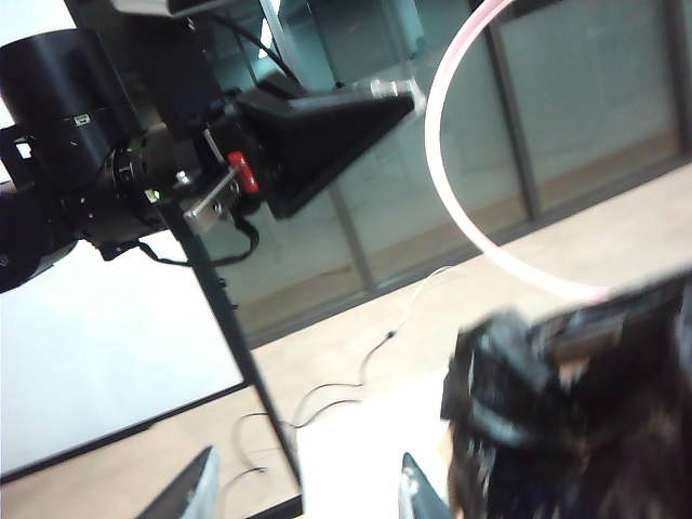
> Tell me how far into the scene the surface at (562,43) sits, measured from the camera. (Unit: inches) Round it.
Around 109 in.
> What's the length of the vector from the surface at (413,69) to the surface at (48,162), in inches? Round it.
Around 108 in.
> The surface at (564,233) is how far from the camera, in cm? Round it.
Around 285 cm.
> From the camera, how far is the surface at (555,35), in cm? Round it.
Around 275 cm.
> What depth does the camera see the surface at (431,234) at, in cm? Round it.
Around 298 cm.
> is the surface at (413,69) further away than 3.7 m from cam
No.
